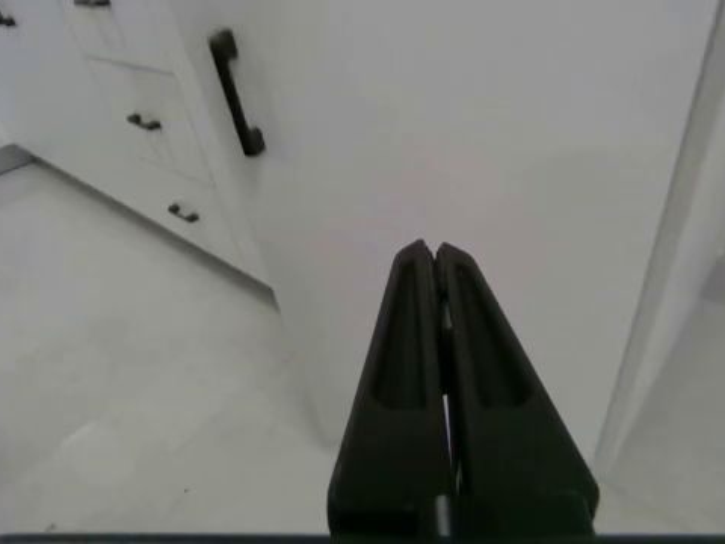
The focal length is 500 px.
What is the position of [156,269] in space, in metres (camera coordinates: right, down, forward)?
(-0.543, -0.005, 1.359)

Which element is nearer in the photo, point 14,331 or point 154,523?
point 154,523

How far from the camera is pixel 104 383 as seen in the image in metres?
1.05

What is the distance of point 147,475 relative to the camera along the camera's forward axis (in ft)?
2.79

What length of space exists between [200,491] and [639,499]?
660mm

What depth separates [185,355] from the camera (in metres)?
1.07

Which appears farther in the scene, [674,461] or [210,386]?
[210,386]

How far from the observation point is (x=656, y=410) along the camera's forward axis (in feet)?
2.51

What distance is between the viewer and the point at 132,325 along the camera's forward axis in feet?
3.88

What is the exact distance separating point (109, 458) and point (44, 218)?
115.5 cm

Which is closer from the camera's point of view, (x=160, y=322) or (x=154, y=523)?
(x=154, y=523)

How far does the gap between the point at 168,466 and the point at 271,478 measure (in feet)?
0.62

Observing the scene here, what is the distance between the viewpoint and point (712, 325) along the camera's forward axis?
874 mm

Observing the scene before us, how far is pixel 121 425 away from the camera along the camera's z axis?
946 millimetres

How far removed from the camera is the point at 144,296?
1270mm

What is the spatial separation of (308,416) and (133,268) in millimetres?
770

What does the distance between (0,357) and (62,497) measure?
0.49 m

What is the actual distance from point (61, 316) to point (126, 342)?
0.25 m

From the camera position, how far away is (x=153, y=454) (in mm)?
882

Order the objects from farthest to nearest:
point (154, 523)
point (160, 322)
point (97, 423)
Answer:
point (160, 322) > point (97, 423) > point (154, 523)

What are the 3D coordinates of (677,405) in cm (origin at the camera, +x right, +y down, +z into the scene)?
(50.9, 21.7, 76.2)

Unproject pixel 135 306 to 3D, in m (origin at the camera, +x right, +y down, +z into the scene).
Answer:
(-0.549, 0.083, 1.247)

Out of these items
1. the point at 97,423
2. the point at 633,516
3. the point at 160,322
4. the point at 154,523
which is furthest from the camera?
the point at 160,322
